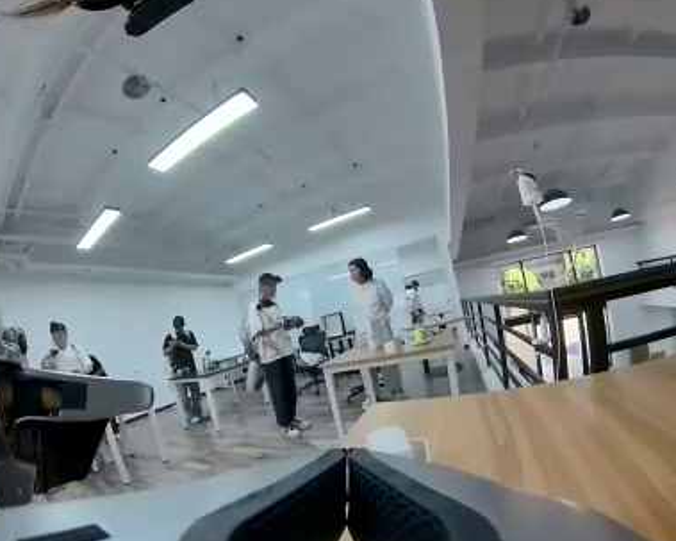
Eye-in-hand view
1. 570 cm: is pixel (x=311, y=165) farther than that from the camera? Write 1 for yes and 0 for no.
0
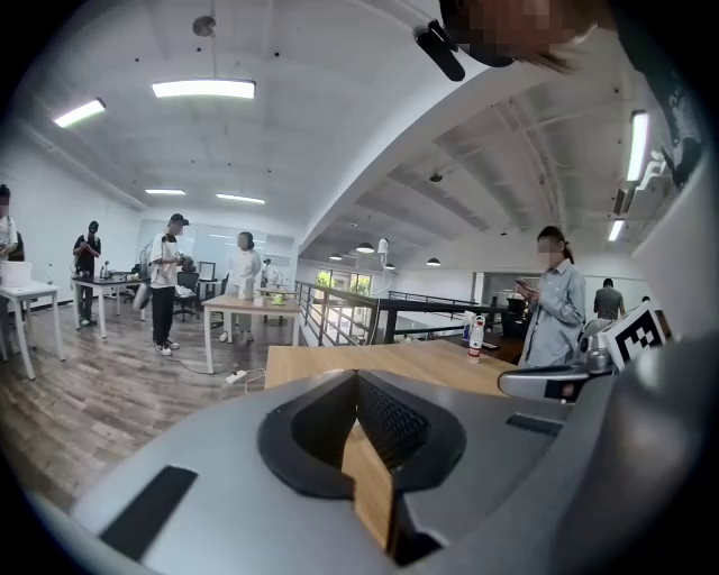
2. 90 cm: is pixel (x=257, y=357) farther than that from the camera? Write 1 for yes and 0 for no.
1
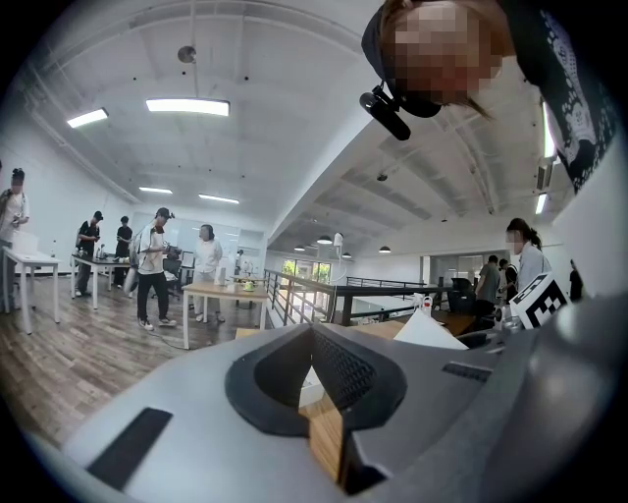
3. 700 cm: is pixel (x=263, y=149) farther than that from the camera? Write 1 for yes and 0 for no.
0
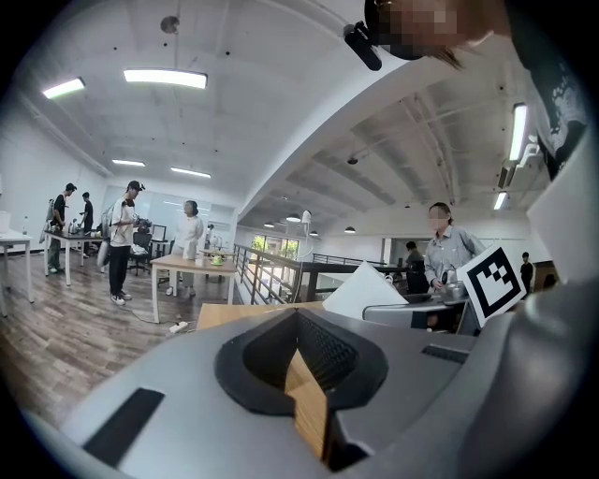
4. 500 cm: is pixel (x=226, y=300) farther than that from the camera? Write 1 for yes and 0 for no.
0
